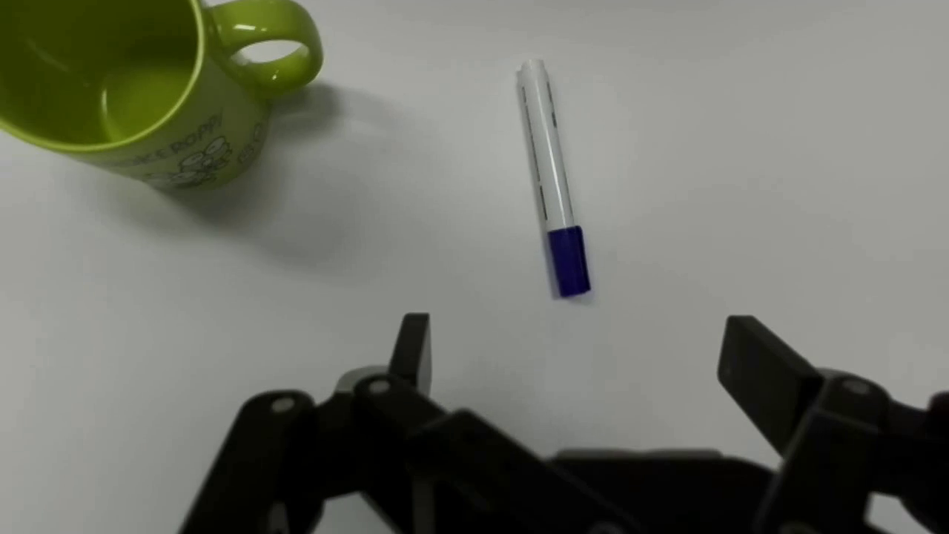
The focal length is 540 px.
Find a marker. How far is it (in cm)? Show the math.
Position in the image: (565, 234)
Opposite edges: (528, 60), (577, 294)
Apparent span = sqrt((577 - 528)^2 + (294 - 60)^2) = 239 px
True span: about 13.1 cm
Distance = focal length * true span / apparent span = 540 * 13.1 / 239 = 29.6 cm
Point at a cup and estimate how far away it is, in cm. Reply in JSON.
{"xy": [136, 93], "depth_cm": 27.4}
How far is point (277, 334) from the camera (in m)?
0.285
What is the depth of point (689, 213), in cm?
31.4
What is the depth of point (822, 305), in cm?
32.3
